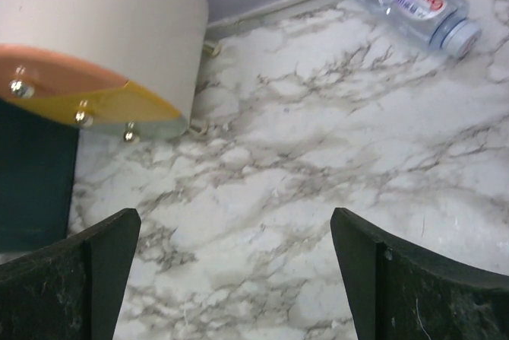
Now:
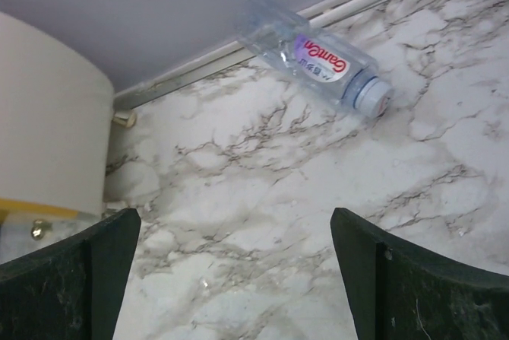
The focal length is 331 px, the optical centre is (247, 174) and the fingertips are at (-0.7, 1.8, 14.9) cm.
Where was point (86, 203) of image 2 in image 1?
[185, 109]
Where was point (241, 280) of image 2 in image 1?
[311, 192]
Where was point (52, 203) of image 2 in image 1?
[166, 98]
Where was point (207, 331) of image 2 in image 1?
[274, 233]
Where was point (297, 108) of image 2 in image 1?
[381, 48]
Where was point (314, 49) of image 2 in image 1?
out of view
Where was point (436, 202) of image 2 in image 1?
[504, 135]
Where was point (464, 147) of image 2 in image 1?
out of view
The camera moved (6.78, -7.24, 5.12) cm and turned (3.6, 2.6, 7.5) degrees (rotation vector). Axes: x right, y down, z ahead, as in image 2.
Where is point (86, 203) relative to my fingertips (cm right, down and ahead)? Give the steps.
In image 1: (185, 109)
Lens distortion: small
Corrected for the turn = (185, 109) rotated by (-3.6, -2.6, -7.5) degrees = (163, 139)
Shift in x = 163 - 86 = 77 px
Pixels from centre = 163 - 247 = -84 px
Depth = (focal length · move right - pixels from centre · move ahead) / shift = (331 · 6.78 - (-84) · 5.12) / 77 = (2244.18 - (-430.08)) / 77 = 2674.26 / 77 = 34.7 cm
Right of the camera = (x - centre x) · depth / focal length = (86 - 247) · 34.7 / 331 = -16.9 cm
Down from the camera = (y - centre y) · depth / focal length = (203 - 174) · 34.7 / 331 = 3.0 cm
Offset = (right, down, depth) - fingertips = (-16.9, 3.0, 34.7) - (-0.7, 1.8, 14.9) = (-16.2, 1.2, 19.8) cm
Would the fingertips close on that exact spot? no
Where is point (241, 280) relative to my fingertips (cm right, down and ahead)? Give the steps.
In image 1: (311, 192)
Lens distortion: small
Corrected for the turn = (311, 192) rotated by (-3.6, -2.6, -7.5) degrees = (299, 205)
Shift in y = 205 - 280 = -75 px
Pixels from centre = 205 - 174 = 31 px
Depth = (focal length · move down - pixels from centre · move ahead) / shift = (331 · (-7.24) - 31 · 5.12) / (-75) = (-2396.44 - 158.72) / (-75) = -2555.16 / (-75) = 34.1 cm
Right of the camera = (x - centre x) · depth / focal length = (241 - 247) · 34.1 / 331 = -0.6 cm
Down from the camera = (y - centre y) · depth / focal length = (280 - 174) · 34.1 / 331 = 10.9 cm
Offset = (right, down, depth) - fingertips = (-0.6, 10.9, 34.1) - (-0.7, 1.8, 14.9) = (0.1, 9.1, 19.2) cm
Would the fingertips close on that exact spot? no
